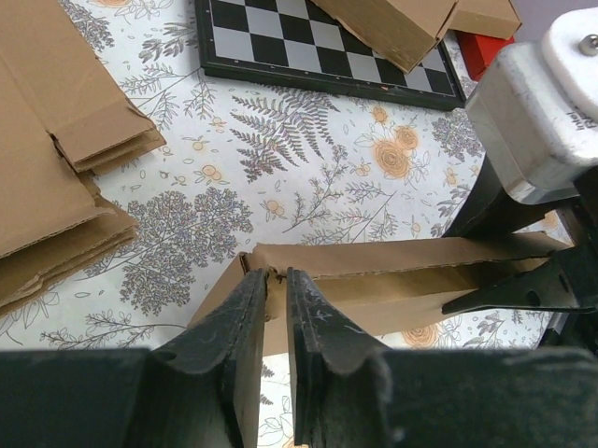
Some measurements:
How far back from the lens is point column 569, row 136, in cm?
10.0 centimetres
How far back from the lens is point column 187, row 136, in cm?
33.2 centimetres
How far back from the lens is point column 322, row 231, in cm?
35.0 centimetres
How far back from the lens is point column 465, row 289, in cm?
21.1 centimetres
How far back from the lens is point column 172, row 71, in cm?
35.2 centimetres
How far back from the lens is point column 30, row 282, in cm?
19.3 centimetres
